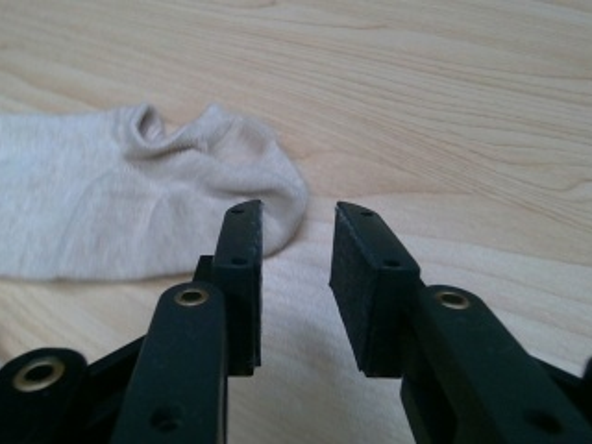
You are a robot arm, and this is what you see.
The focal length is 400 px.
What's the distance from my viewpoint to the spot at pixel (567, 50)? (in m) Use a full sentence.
Seen from the camera, the spot at pixel (567, 50) lies at a depth of 0.209 m.
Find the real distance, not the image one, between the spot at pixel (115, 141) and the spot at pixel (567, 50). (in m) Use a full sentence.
As the crow flies, the spot at pixel (115, 141) to the spot at pixel (567, 50) is 0.222 m.
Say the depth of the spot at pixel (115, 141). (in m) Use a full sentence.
The z-distance from the camera to the spot at pixel (115, 141) is 0.171 m.
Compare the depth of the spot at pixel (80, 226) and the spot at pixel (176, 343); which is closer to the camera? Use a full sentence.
Between the spot at pixel (176, 343) and the spot at pixel (80, 226), the nearer to the camera turns out to be the spot at pixel (176, 343).
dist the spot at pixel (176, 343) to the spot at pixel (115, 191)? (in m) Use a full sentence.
The spot at pixel (115, 191) lies at a distance from the spot at pixel (176, 343) of about 0.117 m.
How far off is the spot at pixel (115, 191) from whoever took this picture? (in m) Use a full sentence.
The distance between the lens and the spot at pixel (115, 191) is 0.156 m.
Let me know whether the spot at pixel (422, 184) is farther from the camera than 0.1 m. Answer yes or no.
yes
